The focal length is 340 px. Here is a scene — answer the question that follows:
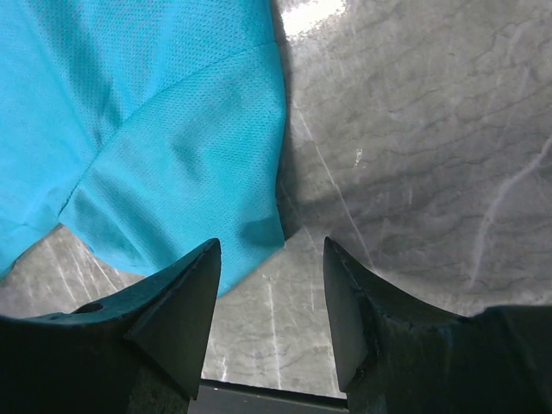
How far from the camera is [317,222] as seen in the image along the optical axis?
0.147 metres

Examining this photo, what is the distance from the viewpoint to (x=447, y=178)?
11.5cm

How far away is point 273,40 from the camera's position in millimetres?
117

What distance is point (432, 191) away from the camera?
0.391 feet

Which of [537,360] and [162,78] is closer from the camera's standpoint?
[537,360]

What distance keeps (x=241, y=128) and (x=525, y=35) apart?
9.3 cm

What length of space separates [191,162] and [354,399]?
0.367 ft

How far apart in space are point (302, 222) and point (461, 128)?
73mm

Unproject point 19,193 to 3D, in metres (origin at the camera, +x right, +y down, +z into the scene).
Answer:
(-0.194, -0.009, 0.247)

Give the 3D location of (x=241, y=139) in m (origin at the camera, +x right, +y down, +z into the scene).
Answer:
(-0.016, -0.026, 0.136)

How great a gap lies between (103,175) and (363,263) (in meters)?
0.142

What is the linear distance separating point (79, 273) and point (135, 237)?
126 millimetres

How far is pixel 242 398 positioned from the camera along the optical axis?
248 mm

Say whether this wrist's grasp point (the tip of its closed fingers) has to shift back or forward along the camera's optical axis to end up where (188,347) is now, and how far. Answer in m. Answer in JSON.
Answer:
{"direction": "back", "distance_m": 0.049}

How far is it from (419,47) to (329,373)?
171 millimetres

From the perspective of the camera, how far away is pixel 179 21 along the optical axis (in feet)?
0.405

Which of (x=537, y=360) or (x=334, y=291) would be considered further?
(x=334, y=291)

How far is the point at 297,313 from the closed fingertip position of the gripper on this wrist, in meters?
0.052

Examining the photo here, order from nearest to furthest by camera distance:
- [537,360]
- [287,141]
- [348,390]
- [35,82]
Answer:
[537,360]
[348,390]
[287,141]
[35,82]

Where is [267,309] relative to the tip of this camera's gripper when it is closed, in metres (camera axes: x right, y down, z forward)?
(-0.003, 0.040, 0.041)

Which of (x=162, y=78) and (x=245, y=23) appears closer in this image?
(x=245, y=23)

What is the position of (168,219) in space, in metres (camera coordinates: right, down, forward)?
(-0.060, 0.008, 0.179)

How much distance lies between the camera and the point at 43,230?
26.0 cm

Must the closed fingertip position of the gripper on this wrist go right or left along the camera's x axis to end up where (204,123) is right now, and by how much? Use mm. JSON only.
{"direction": "left", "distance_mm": 26}

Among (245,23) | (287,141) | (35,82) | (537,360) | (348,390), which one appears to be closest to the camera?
(537,360)

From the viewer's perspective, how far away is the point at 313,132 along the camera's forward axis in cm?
12.8

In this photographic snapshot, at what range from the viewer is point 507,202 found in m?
0.110
